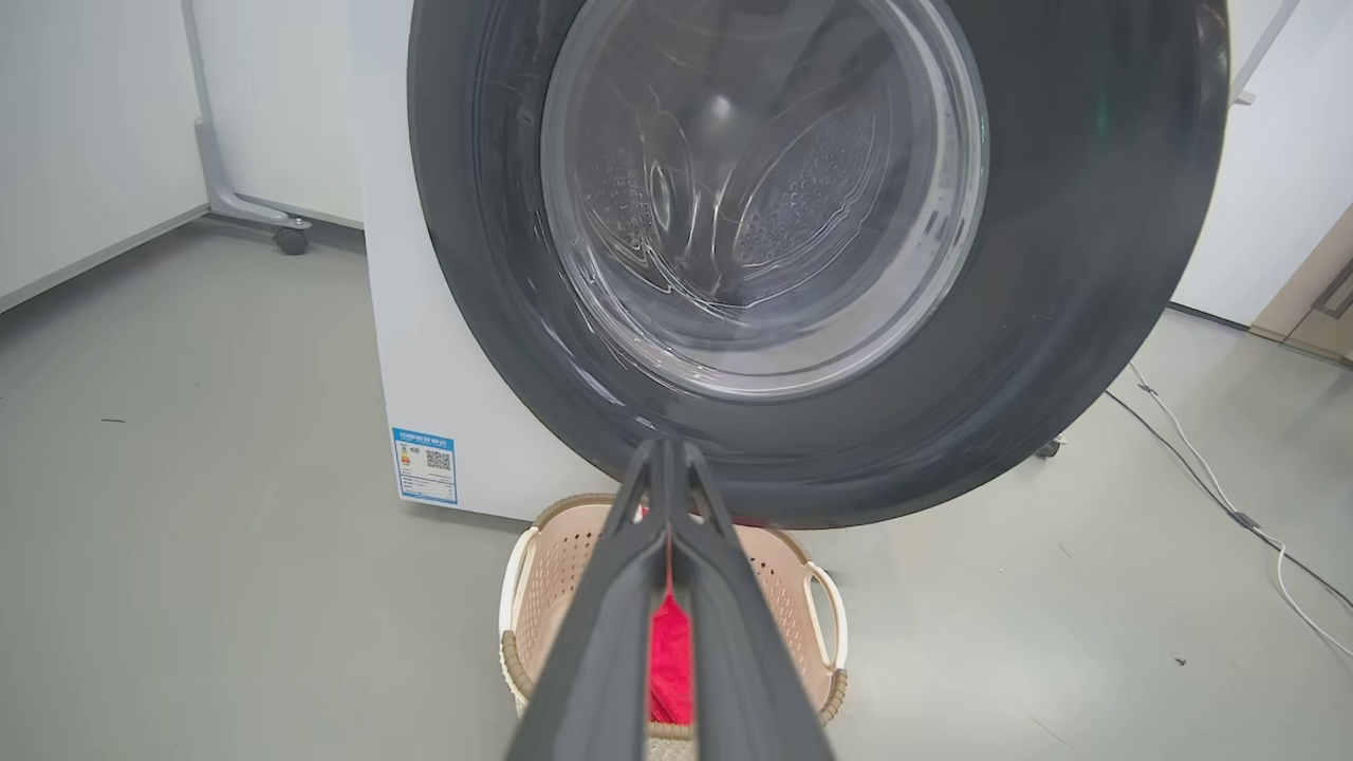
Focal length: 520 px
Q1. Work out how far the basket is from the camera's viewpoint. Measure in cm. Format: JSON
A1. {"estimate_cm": 47.4}

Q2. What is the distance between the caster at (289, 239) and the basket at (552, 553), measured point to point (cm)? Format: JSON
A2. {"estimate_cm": 88.1}

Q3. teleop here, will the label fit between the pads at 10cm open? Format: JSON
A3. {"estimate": true}

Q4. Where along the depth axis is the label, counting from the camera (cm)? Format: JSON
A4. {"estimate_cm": 54.5}

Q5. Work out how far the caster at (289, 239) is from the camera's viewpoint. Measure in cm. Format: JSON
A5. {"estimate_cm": 95.2}

